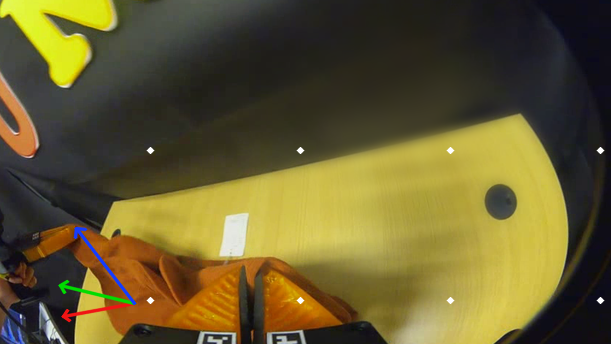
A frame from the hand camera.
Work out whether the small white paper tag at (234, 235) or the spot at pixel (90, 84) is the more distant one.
The small white paper tag at (234, 235)

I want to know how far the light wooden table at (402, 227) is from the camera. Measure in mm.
Approximately 290mm

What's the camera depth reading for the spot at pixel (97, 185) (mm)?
Approximately 470mm

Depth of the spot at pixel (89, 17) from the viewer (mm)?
Approximately 113mm

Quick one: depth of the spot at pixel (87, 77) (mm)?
Approximately 184mm

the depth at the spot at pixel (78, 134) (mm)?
Approximately 275mm

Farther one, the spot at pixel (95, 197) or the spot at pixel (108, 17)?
The spot at pixel (95, 197)

